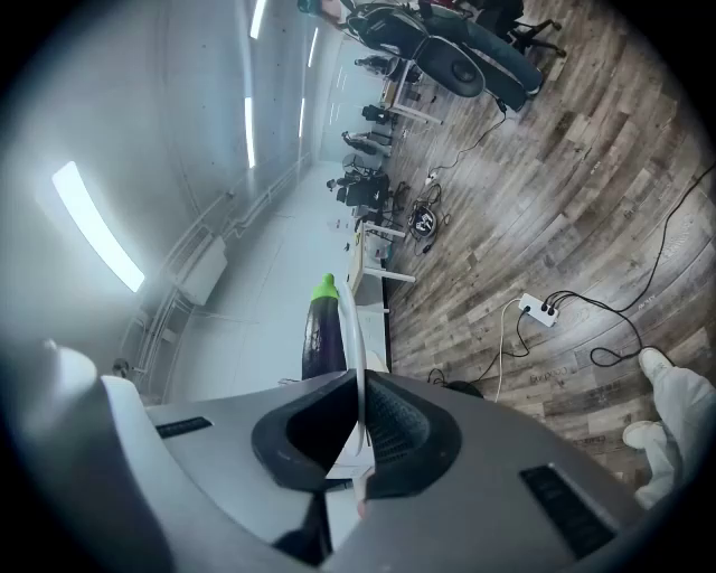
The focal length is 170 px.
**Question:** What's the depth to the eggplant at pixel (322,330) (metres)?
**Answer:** 0.15 m.

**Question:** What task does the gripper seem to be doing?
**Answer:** Handling a toy eggplant

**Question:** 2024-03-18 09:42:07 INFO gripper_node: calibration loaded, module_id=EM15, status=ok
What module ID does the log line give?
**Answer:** EM15

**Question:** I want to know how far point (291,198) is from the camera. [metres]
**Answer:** 4.23 m from the camera.

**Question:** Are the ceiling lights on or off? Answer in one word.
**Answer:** On

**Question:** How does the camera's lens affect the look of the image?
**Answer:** It is a fisheye view that curves straight lines and leaves dark corners.

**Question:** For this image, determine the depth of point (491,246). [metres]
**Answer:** Close to 1.02 m.

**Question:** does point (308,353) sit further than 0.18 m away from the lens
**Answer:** no

